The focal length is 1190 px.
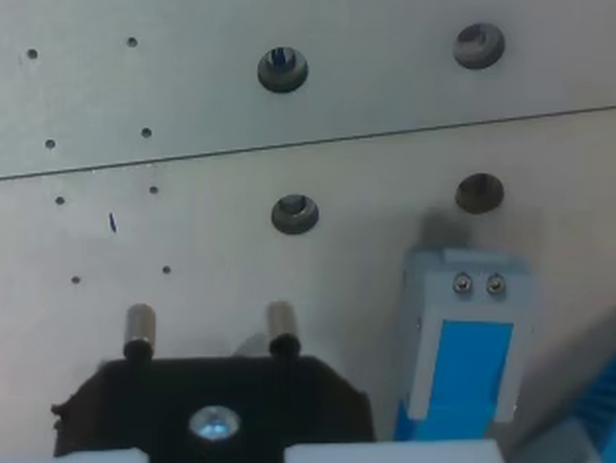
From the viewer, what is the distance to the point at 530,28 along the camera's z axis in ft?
1.408

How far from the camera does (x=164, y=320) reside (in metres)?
0.476

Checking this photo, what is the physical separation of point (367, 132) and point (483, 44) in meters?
0.052

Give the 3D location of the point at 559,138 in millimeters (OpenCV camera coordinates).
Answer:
(92, -34, 452)

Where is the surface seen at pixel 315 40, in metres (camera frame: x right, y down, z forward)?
(0.003, -0.068, 0.423)

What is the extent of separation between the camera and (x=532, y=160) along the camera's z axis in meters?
0.456

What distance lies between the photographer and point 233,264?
0.467 metres

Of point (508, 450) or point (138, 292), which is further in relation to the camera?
point (508, 450)

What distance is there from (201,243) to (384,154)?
78 mm

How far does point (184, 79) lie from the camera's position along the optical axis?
426 millimetres

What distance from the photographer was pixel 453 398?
17.97 inches

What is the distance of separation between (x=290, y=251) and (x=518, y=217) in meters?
0.088

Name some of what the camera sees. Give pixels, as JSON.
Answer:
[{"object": "black plug", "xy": [213, 416]}]

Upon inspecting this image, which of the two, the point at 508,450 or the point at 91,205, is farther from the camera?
the point at 508,450

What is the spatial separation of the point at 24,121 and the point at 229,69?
0.254 feet

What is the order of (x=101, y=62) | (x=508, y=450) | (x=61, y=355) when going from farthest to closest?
(x=508, y=450) → (x=61, y=355) → (x=101, y=62)

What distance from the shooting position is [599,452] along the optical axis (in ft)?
1.592

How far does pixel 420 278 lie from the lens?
0.444 meters
